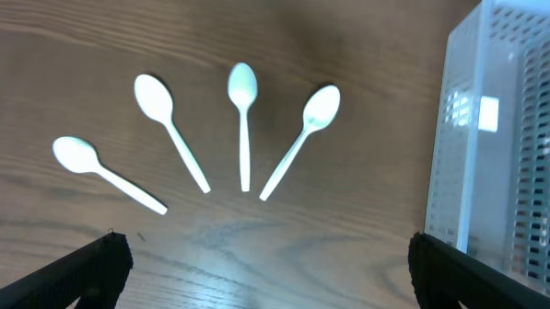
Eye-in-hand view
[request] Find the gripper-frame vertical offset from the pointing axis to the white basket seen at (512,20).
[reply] 4.9cm up
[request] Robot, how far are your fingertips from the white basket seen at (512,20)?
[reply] 44.3cm
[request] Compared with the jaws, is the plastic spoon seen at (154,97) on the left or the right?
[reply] Left
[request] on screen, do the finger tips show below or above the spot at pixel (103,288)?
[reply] Above
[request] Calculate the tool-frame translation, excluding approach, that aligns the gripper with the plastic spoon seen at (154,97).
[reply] 14.0cm to the left; 4.0cm down
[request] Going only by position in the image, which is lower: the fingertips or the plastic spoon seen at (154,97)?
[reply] The fingertips
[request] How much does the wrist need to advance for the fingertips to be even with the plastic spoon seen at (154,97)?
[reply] 29.0cm
